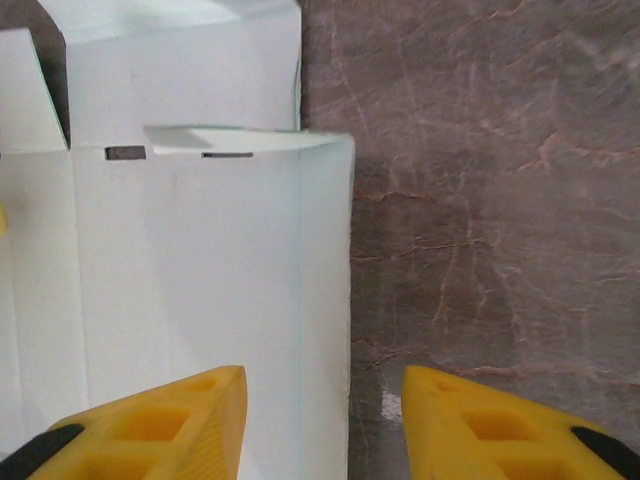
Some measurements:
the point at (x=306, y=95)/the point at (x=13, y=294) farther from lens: the point at (x=13, y=294)
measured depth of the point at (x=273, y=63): 13 centimetres
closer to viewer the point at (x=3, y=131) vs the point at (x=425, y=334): the point at (x=425, y=334)
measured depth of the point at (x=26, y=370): 18 centimetres
